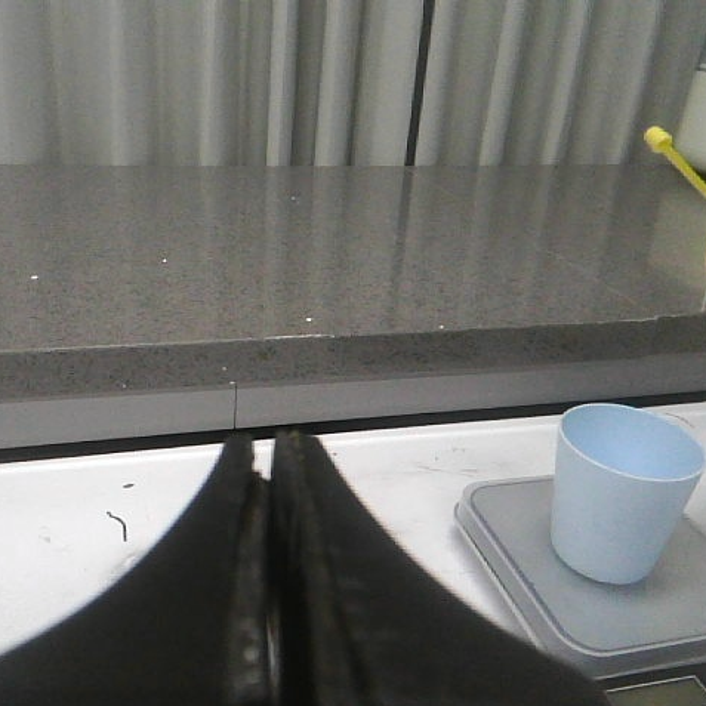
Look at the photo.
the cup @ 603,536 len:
0.102 meters
